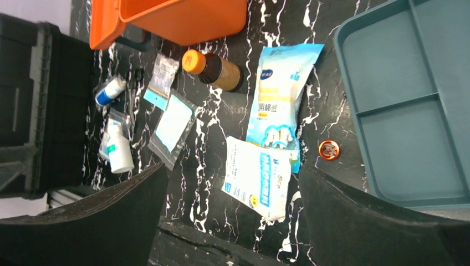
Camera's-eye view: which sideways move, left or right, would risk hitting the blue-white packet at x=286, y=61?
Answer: right
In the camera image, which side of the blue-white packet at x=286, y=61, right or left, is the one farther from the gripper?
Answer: right
